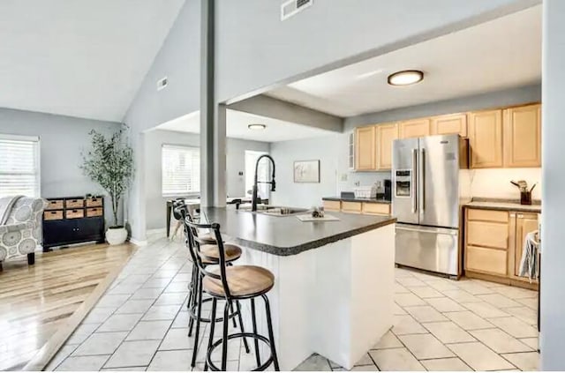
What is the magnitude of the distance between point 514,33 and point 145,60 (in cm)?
490

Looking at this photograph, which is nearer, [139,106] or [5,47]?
[5,47]

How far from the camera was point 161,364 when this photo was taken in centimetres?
195

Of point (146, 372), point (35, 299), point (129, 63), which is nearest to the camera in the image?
point (146, 372)

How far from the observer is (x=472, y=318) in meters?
2.62

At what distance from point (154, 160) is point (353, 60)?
16.9 ft

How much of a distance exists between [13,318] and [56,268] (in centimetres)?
166

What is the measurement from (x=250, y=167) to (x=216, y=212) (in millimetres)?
5213

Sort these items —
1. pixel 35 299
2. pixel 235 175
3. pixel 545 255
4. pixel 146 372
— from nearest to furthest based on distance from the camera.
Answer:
1. pixel 545 255
2. pixel 146 372
3. pixel 35 299
4. pixel 235 175

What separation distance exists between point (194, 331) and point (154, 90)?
4065mm

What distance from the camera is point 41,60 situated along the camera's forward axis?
167 inches

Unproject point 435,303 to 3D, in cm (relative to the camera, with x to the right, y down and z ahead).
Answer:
(153, 118, 294)

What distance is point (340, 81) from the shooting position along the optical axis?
358 cm

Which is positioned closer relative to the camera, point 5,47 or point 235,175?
point 5,47

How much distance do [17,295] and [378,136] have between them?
5.15 meters

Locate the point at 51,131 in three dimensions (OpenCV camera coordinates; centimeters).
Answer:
(-421, -100, 535)

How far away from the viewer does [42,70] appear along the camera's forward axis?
14.4ft

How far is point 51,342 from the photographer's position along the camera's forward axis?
7.25 feet

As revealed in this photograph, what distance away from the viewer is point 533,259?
86.3 inches

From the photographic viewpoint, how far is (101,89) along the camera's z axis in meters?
5.07

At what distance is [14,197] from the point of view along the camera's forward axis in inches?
174

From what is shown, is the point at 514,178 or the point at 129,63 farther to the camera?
the point at 129,63

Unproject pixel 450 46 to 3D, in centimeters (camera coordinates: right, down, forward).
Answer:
(151, -126, 263)
